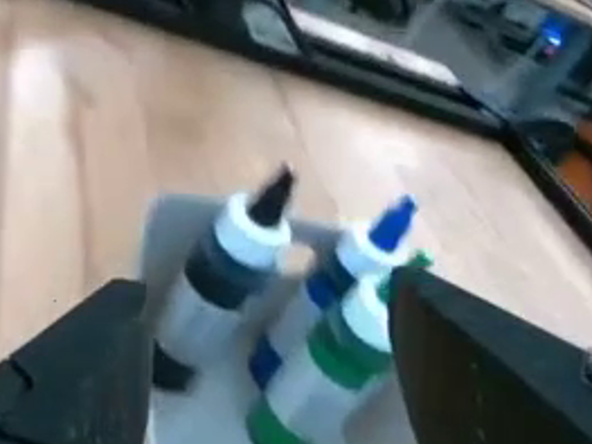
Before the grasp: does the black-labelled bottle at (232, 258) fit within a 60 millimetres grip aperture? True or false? true
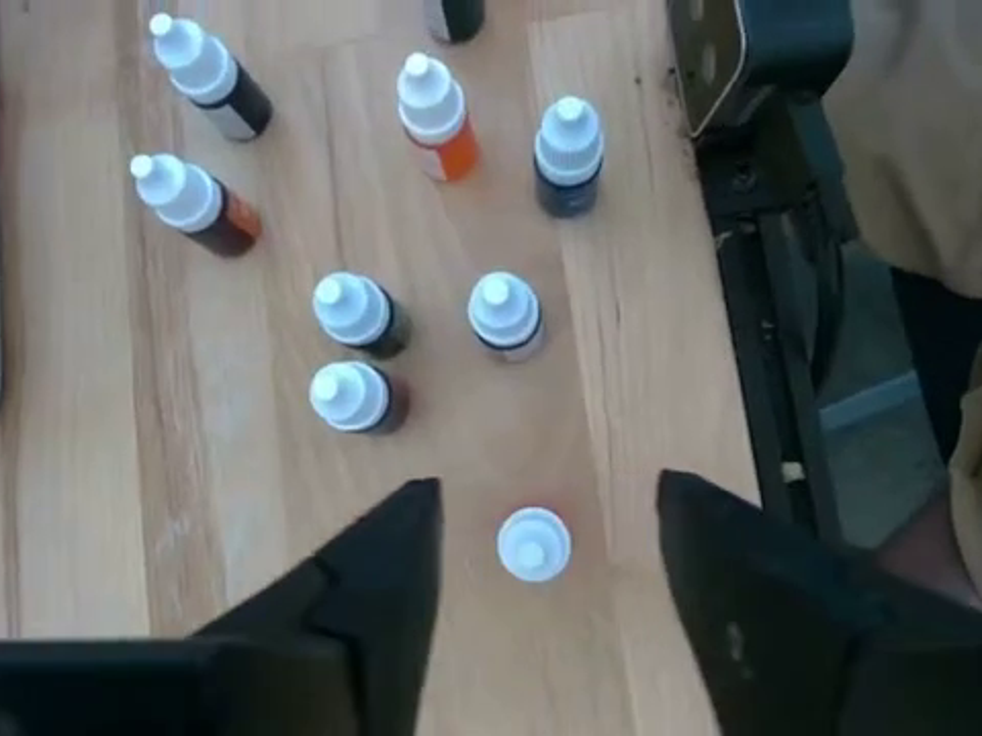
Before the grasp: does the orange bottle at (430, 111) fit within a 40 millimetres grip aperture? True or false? true
